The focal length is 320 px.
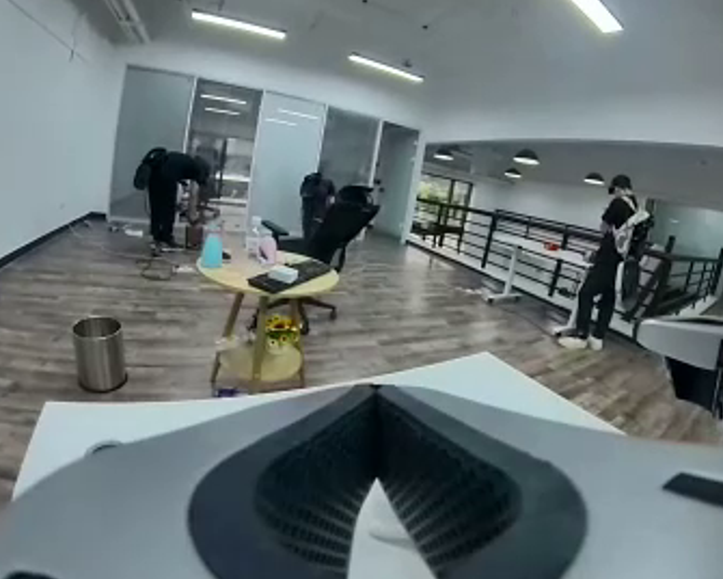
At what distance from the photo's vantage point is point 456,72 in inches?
183.53

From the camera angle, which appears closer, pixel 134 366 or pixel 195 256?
pixel 134 366

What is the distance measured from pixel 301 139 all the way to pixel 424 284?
321.2cm

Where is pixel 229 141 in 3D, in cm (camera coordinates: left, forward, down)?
(213.3, 464.9, -228.6)

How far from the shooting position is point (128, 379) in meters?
1.53

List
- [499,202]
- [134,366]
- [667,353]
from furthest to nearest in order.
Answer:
[499,202], [134,366], [667,353]

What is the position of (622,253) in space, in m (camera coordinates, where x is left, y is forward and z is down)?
(-2.125, 2.225, -0.208)

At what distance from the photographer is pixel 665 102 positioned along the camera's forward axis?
227.2cm

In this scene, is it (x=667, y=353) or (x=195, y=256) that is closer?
(x=667, y=353)

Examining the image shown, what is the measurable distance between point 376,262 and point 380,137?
2.42m

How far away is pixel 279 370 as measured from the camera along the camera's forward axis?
4.832ft

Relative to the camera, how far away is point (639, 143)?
269.7 centimetres

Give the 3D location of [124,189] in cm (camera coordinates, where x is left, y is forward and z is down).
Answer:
(364.5, 422.0, -138.3)

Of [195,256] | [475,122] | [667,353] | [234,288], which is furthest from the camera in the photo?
[475,122]

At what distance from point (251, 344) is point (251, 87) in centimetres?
459.9

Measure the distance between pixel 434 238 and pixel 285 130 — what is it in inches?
126.96

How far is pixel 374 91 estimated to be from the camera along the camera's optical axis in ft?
16.85

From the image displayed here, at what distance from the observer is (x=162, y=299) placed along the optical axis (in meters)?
2.42

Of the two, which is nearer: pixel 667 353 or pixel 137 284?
pixel 667 353

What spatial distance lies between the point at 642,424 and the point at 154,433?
8.218ft

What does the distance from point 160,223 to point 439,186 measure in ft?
14.87

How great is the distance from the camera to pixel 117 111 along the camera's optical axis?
3738 mm

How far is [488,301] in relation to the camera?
374.6cm
